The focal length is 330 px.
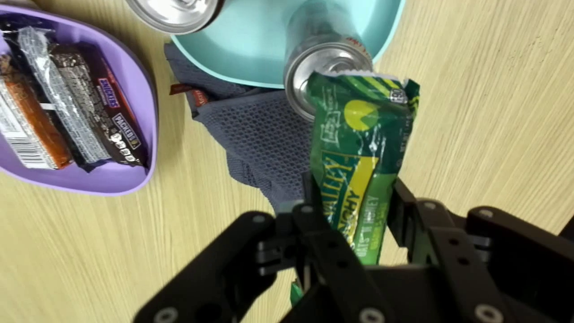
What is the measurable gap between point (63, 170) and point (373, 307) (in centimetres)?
39.9

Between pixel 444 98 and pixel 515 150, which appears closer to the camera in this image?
pixel 444 98

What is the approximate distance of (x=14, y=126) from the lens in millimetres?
310

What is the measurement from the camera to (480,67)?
30.0 cm

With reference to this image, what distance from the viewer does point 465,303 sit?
72 millimetres

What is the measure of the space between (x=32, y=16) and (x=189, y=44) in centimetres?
12.7

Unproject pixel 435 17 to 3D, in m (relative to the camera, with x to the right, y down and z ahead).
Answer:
(0.123, -0.119, 0.277)

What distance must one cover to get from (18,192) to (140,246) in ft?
0.513

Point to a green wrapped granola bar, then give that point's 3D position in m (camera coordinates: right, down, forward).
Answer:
(356, 135), at (0.027, -0.009, 0.135)

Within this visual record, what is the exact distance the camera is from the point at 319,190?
0.149 meters

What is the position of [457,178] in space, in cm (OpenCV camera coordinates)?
(19.2, 2.4, 37.5)

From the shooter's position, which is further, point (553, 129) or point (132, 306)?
point (132, 306)

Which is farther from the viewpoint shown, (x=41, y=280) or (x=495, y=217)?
(x=41, y=280)

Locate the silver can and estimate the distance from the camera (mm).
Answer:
(329, 63), 191 mm

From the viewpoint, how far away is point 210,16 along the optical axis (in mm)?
179

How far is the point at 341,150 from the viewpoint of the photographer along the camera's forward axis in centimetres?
14.0

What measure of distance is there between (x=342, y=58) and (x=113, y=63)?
225 millimetres

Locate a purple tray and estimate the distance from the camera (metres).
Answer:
(112, 179), 0.367 metres

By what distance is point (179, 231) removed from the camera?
1.424ft

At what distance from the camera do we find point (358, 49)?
188 millimetres
